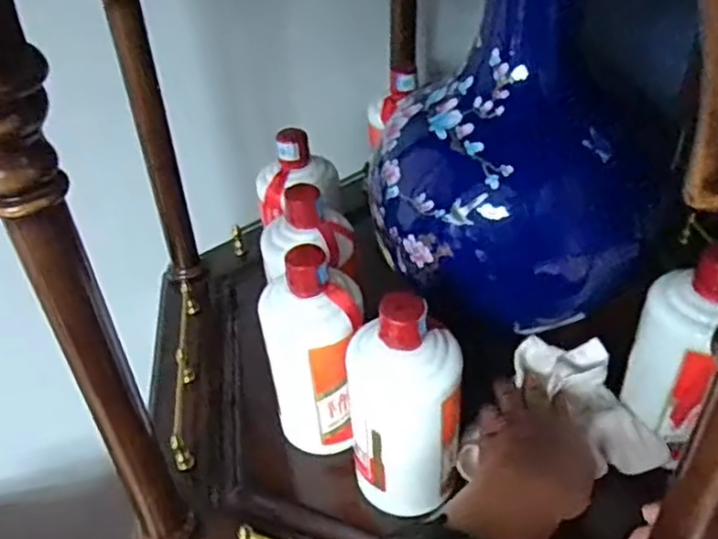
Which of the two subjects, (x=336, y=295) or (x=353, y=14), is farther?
(x=353, y=14)

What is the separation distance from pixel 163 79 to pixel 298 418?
404 millimetres

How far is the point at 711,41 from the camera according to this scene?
14.9 cm

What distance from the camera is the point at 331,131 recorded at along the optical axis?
808 mm

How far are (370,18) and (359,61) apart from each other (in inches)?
1.90

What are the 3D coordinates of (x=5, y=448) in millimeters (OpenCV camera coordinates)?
(-1107, 560, 2065)

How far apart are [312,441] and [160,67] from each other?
1.424ft

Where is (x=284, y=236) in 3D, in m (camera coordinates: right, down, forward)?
(-0.061, -0.027, 0.553)

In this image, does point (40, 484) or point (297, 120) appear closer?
point (297, 120)

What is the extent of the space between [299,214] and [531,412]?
0.778 feet

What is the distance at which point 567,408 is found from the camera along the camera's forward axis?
567 millimetres

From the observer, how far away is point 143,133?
2.100ft

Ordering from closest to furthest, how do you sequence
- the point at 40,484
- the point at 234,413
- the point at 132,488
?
the point at 132,488 < the point at 234,413 < the point at 40,484

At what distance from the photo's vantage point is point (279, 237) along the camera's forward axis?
0.56 meters

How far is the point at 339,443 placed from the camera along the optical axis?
1.800 ft

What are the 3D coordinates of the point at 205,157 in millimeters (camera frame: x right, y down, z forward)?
(-175, -128, 764)

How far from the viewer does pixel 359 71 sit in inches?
31.03

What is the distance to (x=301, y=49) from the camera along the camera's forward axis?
0.77 m

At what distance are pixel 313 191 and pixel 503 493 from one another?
0.872 ft

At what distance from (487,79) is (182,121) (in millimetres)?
388

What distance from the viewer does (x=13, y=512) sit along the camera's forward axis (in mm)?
1190

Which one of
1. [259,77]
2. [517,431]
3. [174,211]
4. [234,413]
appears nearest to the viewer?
[517,431]

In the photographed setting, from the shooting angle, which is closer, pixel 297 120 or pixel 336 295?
pixel 336 295
